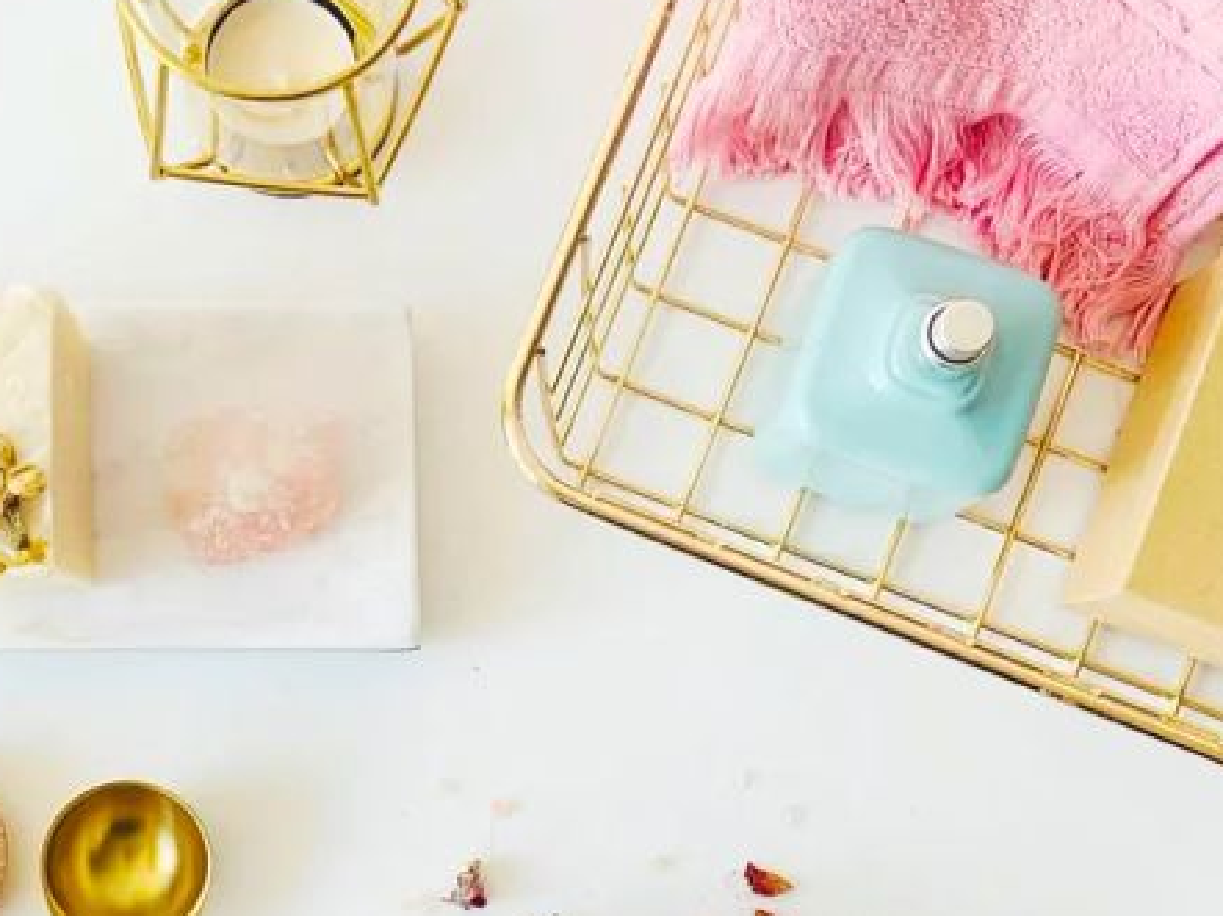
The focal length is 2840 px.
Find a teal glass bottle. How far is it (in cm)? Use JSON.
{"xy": [911, 377], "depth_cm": 67.8}
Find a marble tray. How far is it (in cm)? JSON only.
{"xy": [131, 493], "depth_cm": 77.6}
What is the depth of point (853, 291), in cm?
69.2
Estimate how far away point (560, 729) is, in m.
0.79
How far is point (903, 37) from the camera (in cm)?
71.6
